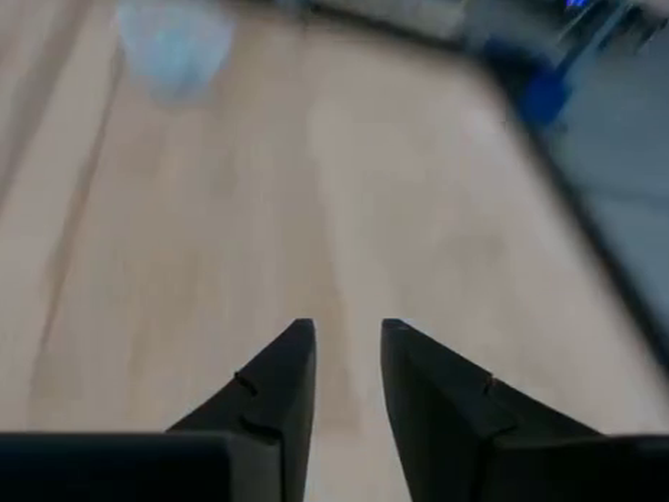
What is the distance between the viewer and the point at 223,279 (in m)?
0.313

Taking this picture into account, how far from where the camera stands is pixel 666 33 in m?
5.123

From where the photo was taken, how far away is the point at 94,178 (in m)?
0.325

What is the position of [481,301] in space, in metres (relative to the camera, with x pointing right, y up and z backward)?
(0.122, -0.042, -0.397)

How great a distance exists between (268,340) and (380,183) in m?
0.213

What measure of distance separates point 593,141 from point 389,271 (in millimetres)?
3032

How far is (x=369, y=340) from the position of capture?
328 mm

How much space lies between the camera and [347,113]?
0.506 metres

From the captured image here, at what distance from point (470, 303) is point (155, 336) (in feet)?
0.816

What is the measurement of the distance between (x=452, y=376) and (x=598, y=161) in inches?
123.32

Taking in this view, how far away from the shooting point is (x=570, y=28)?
3115mm

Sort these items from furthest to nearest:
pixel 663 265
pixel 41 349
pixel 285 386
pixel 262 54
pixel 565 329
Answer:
pixel 663 265
pixel 262 54
pixel 565 329
pixel 41 349
pixel 285 386

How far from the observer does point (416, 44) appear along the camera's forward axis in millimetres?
693

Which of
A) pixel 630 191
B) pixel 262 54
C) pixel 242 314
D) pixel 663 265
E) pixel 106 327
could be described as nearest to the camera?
pixel 106 327

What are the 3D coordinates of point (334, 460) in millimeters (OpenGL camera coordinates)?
(0, -120, -266)

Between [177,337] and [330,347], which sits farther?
[330,347]

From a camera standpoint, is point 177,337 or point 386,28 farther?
point 386,28

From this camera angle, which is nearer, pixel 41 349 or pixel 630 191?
pixel 41 349

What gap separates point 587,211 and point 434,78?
26.1 cm

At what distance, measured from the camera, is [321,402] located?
28.5cm

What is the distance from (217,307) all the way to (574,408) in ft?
0.904

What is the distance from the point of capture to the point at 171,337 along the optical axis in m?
0.273

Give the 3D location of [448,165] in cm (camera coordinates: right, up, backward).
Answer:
(12.2, 9.2, -51.5)
